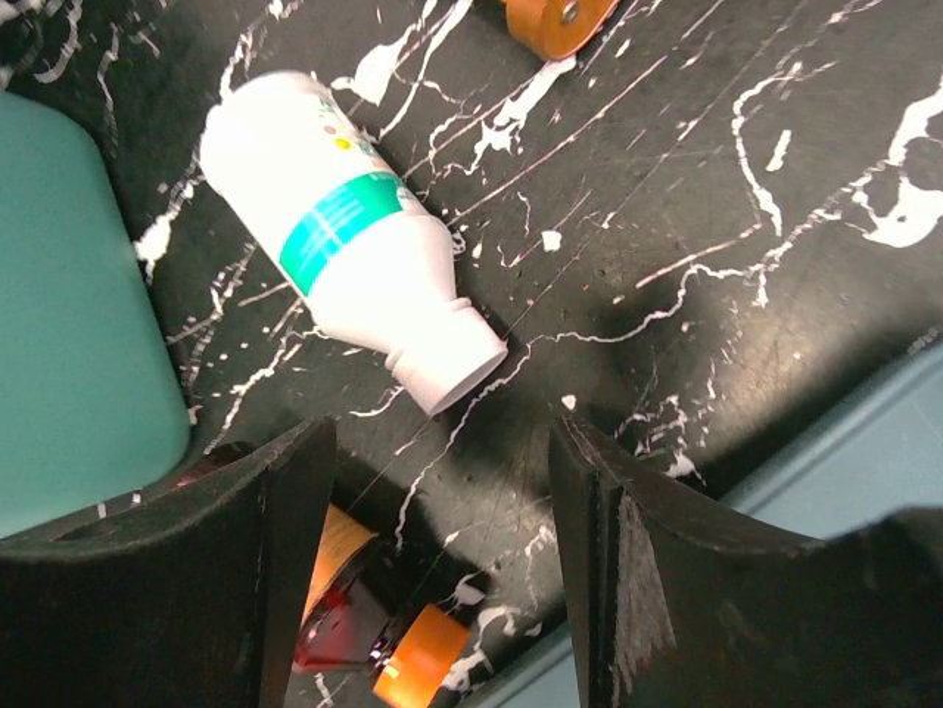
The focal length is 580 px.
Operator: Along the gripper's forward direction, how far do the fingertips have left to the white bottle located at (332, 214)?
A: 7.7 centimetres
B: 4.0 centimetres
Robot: B
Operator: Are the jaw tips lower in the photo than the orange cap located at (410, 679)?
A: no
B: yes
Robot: A
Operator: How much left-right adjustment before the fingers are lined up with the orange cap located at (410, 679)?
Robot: Left: 1.0 centimetres.
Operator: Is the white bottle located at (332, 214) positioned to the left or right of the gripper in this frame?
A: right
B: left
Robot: B
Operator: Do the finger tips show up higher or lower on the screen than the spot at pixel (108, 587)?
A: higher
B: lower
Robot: A
